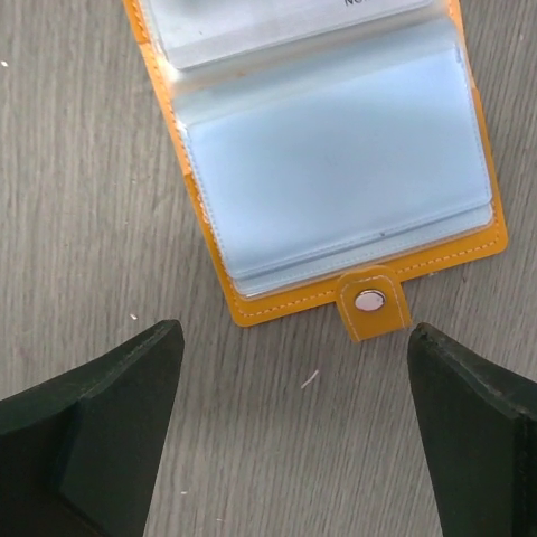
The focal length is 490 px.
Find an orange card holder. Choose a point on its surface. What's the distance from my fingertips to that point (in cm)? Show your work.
Where the fingertips would meet: pixel (290, 333), depth ≈ 14.9 cm
Orange card holder: pixel (318, 92), depth ≈ 15.4 cm
Forward = object depth − fingertip depth = 15.4 − 14.9 = 0.5 cm
Right of the fingertips ≈ 0.9 cm
Down from the fingertips ≈ -7.6 cm
Straight-line distance = √(forward² + right² + down²) = √(0.5² + 0.9² + (-7.6)²) = 7.7 cm
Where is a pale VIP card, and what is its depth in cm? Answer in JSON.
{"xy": [206, 30], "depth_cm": 14.7}
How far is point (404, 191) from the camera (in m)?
0.165
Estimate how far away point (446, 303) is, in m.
0.185
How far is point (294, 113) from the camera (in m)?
0.155
